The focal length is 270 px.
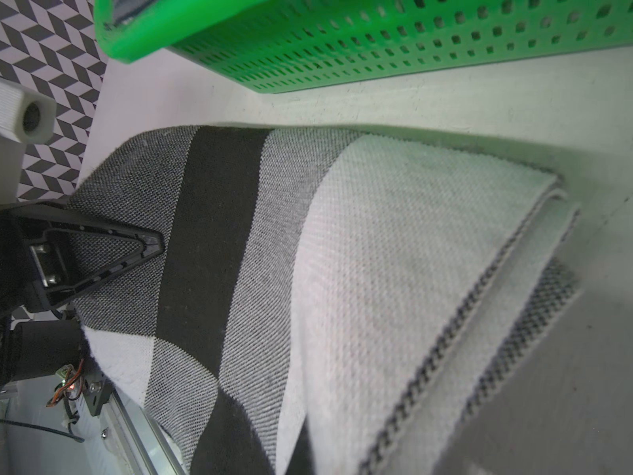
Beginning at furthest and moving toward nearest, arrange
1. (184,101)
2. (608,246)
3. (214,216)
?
(184,101)
(214,216)
(608,246)

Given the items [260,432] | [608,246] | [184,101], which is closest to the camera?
[608,246]

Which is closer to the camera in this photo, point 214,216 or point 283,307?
point 283,307

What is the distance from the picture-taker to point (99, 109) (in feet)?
1.53

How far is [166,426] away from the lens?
0.624 feet

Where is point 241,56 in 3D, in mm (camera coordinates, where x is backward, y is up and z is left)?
(-161, 101, 45)

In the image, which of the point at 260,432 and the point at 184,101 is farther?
the point at 184,101

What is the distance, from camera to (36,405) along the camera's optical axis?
0.40 m

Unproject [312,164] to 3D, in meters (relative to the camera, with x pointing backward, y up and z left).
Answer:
(-0.141, 0.035, 0.002)

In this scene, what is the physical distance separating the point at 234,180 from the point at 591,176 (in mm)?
180

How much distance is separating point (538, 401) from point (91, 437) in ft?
1.38

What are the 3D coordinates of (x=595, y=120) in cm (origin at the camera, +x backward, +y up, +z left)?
(-11.1, 4.5, -11.5)

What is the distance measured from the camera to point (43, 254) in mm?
187

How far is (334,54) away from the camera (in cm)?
14.6

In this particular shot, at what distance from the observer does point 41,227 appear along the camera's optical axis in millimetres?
187

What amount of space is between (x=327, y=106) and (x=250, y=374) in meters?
0.16

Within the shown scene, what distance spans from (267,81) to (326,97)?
4.4cm

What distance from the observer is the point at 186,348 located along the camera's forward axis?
184 millimetres

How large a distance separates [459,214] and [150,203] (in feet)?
0.71

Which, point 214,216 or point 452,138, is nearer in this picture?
point 452,138

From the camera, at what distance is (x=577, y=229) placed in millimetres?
110

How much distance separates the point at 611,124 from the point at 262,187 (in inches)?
6.30

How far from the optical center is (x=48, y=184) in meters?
0.50
